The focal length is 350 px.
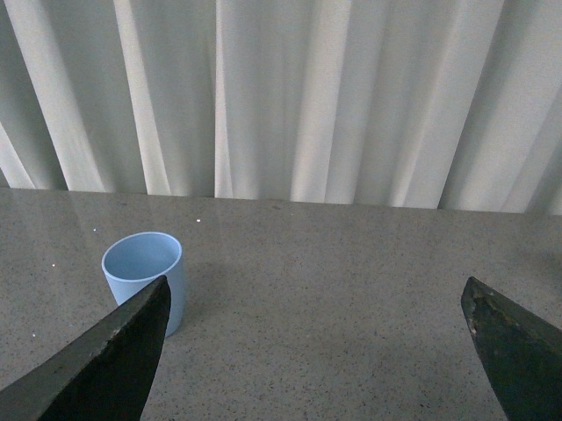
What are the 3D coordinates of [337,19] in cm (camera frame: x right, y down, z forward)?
(7.8, -27.1, 48.0)

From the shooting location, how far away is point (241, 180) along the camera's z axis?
656mm

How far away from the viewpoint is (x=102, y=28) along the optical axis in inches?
21.16

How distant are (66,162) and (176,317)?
438 mm

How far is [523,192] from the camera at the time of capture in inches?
25.17

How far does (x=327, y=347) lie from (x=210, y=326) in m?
0.141

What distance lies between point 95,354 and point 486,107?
2.157ft

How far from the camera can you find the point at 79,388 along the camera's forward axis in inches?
2.43

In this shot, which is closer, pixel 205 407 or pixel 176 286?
pixel 205 407

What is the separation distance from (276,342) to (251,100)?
376 mm

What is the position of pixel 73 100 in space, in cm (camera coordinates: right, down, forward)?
(-34.4, -19.1, 57.6)

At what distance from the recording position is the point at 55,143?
63.0cm

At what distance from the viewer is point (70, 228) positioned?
581 mm

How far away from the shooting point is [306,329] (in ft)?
1.371

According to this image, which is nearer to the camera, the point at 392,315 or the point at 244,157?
the point at 392,315

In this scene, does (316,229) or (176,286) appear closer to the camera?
(176,286)

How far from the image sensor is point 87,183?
67.7cm

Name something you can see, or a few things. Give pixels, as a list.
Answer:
- blue cup (145, 279)
